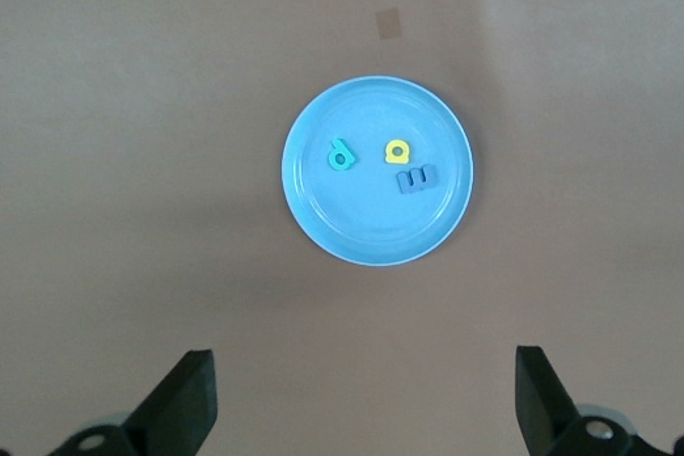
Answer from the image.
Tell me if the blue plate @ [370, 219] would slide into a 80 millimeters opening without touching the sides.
No.
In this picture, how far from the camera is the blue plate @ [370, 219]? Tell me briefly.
Looks like 550 millimeters.
